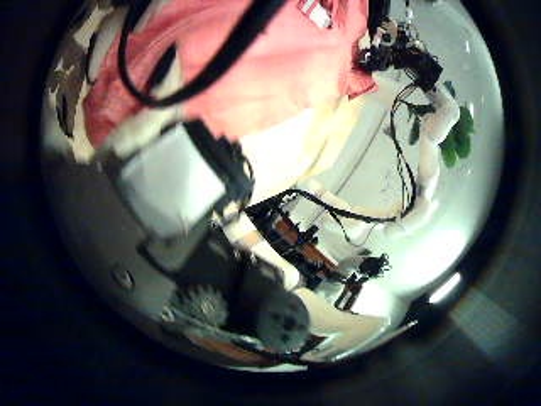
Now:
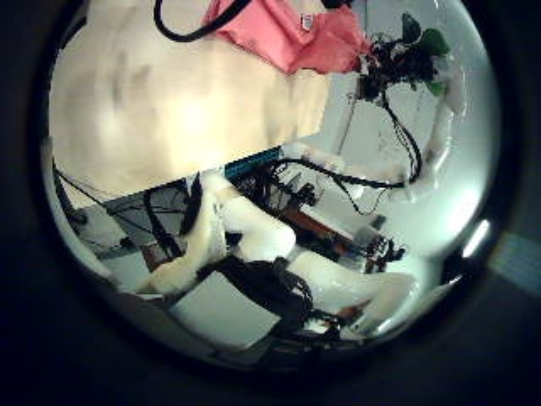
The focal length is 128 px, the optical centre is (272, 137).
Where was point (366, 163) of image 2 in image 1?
[366, 204]
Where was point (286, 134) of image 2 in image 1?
[304, 177]
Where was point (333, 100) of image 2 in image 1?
[351, 135]
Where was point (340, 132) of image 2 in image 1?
[350, 167]
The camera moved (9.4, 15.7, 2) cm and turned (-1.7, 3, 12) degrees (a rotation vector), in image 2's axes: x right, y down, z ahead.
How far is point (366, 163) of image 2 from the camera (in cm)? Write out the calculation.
In image 1: (366, 204)
Lens distortion: too large to triangulate
Estimated depth: about 109.6 cm
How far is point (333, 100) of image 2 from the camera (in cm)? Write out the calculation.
In image 1: (351, 135)
Lens distortion: too large to triangulate
Estimated depth: about 121.0 cm
